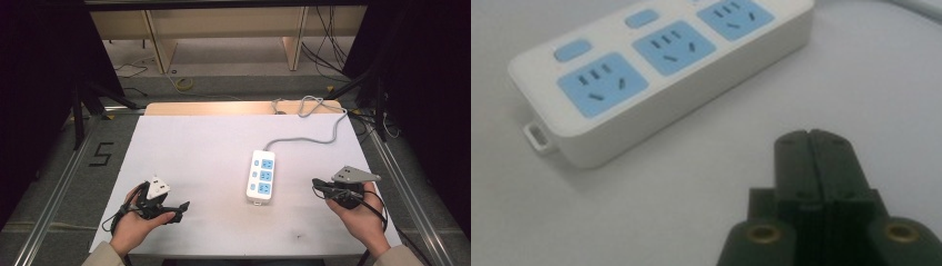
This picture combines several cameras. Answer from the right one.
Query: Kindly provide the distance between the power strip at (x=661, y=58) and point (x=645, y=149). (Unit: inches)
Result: Around 1.9 in.
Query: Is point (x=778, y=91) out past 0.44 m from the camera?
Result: No.
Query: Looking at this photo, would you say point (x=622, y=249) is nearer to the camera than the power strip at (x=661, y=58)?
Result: Yes.
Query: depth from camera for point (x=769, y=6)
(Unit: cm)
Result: Around 25.0 cm.
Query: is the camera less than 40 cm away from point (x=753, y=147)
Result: Yes.
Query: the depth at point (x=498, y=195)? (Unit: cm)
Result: Around 21.9 cm.
